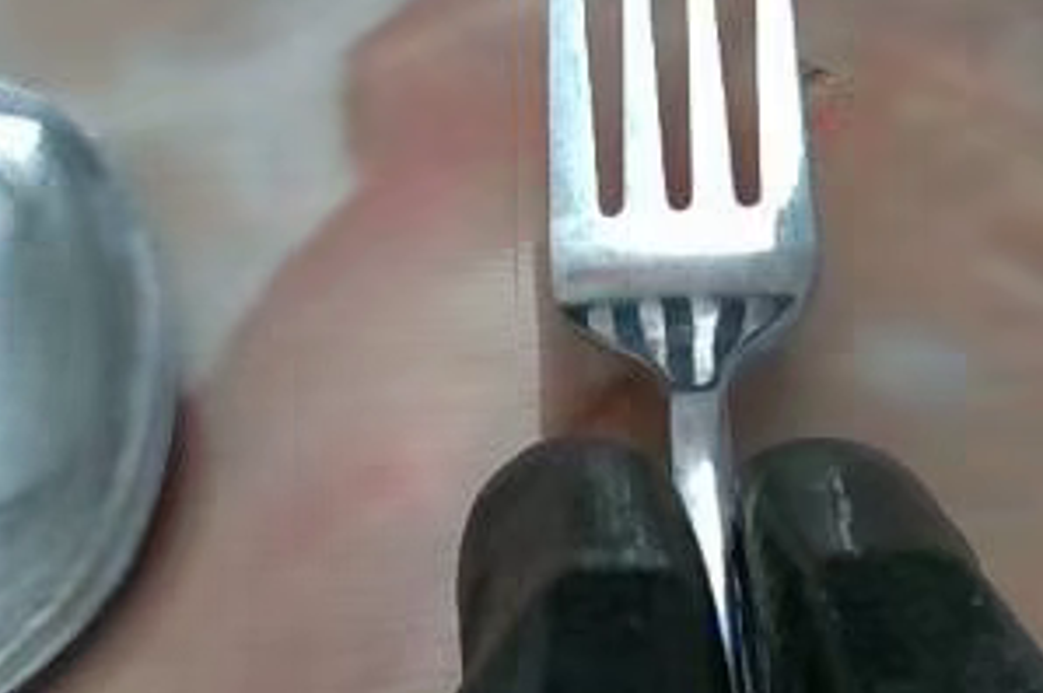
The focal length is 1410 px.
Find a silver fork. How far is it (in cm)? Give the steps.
Pixel: (694, 285)
Endpoints: (550, 254), (813, 247)
Apparent span = √((813 - 550)² + (254 - 247)²) = 263 px
Actual span ≈ 2.5 cm
Depth = focal length · actual span / apparent span = 1410 · 2.5 / 263 = 13.4 cm
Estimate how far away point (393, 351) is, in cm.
13.2
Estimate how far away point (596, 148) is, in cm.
14.6
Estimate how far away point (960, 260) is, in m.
0.141
